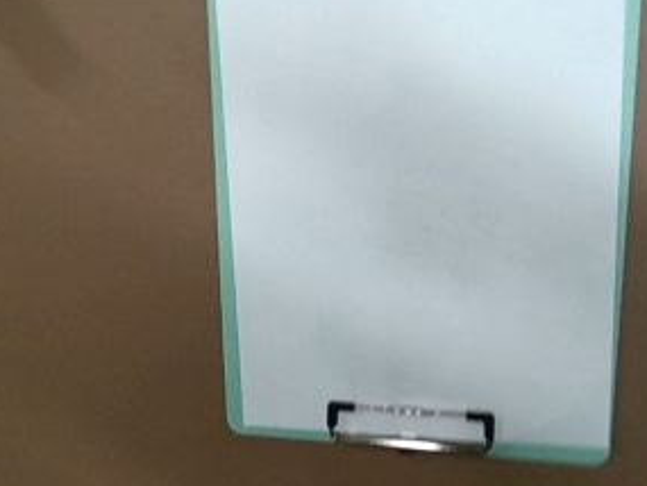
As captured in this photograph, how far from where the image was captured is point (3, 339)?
0.561 m

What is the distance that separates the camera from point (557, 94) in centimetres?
44.6

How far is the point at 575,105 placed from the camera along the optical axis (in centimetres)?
44.5

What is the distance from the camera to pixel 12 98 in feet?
1.717

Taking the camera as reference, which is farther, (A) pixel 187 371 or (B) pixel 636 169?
(A) pixel 187 371

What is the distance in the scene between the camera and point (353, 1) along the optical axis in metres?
0.462

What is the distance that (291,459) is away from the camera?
0.527 metres

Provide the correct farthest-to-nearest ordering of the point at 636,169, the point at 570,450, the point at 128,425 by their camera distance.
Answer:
1. the point at 128,425
2. the point at 570,450
3. the point at 636,169

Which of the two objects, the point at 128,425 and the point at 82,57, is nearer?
the point at 82,57

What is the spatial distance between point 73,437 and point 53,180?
167 millimetres

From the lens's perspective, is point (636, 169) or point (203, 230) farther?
point (203, 230)

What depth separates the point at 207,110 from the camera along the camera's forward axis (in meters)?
0.495

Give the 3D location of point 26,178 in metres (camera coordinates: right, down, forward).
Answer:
(-0.180, -0.039, 0.532)

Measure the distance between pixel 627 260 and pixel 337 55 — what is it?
0.186 metres

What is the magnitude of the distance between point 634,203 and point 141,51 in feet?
0.915

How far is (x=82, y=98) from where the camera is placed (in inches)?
20.17

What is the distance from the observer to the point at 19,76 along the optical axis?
51.9cm

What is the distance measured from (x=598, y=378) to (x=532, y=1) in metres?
0.199

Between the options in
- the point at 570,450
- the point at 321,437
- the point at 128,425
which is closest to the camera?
the point at 570,450

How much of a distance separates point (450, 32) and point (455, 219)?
9.6 cm

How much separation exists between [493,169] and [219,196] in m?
0.154

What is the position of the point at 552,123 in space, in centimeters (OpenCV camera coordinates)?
(11.6, -6.0, 45.0)

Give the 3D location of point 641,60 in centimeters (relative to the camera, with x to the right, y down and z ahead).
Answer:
(15.6, -8.9, 43.5)
